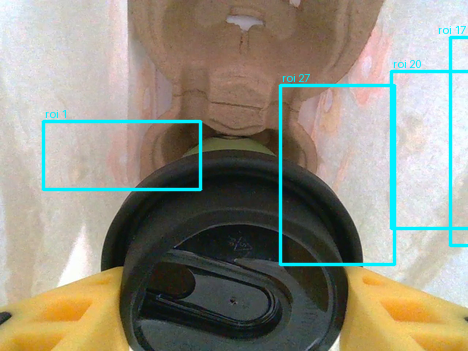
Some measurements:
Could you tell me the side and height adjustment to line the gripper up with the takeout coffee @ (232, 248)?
0.1 cm to the left and 2.4 cm up
